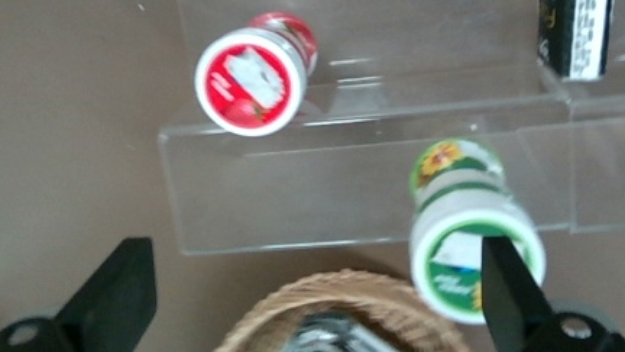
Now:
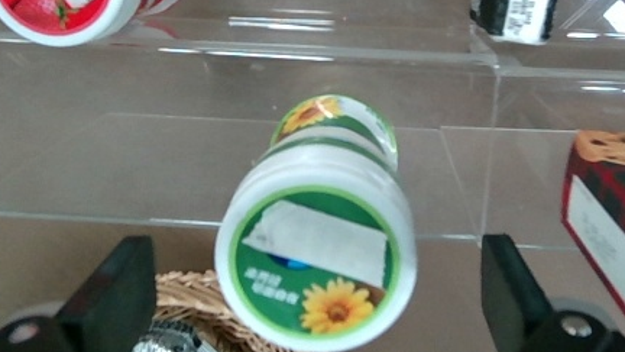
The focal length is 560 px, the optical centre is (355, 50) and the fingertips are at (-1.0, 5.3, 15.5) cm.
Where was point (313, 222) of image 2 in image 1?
[473, 243]
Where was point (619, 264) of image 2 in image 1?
out of view
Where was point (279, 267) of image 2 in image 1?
[456, 273]
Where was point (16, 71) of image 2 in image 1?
[219, 151]
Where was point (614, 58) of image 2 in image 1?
out of view
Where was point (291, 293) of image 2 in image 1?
[465, 288]
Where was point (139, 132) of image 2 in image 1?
[311, 182]
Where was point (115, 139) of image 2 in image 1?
[294, 189]
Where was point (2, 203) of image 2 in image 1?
[220, 244]
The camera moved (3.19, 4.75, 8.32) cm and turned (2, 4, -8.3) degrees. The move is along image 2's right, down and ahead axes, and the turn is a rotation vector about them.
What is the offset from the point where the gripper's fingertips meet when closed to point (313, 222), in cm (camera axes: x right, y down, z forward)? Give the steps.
In image 1: (473, 243)
Lens distortion: small
With the camera's turn undone = (473, 243) rotated by (-2, -4, 8.3) degrees = (404, 275)
Parallax in x = 404 - 313 = 91 px
Pixels from centre = 404 - 355 = 49 px
Depth = (focal length * move right - pixels from centre * move ahead) / parallax = (560 * 3.19 - 49 * 8.32) / 91 = (1786.4 - 407.68) / 91 = 1378.72 / 91 = 15.2 cm
Right of the camera = (x - centre x) * depth / focal length = (313 - 355) * 15.2 / 560 = -1.1 cm
Down from the camera = (y - centre y) * depth / focal length = (222 - 50) * 15.2 / 560 = 4.7 cm
Offset = (right, down, depth) - fingertips = (-1.1, 4.7, 15.2) - (-1.0, 5.3, 15.5) = (-0.1, -0.6, -0.3) cm
Between the fingers? yes
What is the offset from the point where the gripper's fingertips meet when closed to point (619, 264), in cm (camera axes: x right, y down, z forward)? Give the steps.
In image 1: out of view, so can't triangulate
Depth ≈ 17.4 cm
Right of the camera = (x - centre x) * depth / focal length = (619 - 355) * 17.4 / 560 = 8.2 cm
Down from the camera = (y - centre y) * depth / focal length = (264 - 50) * 17.4 / 560 = 6.6 cm
Offset = (right, down, depth) - fingertips = (8.2, 6.6, 17.4) - (-1.0, 5.3, 15.5) = (9.2, 1.3, 1.9) cm
Between the fingers? no
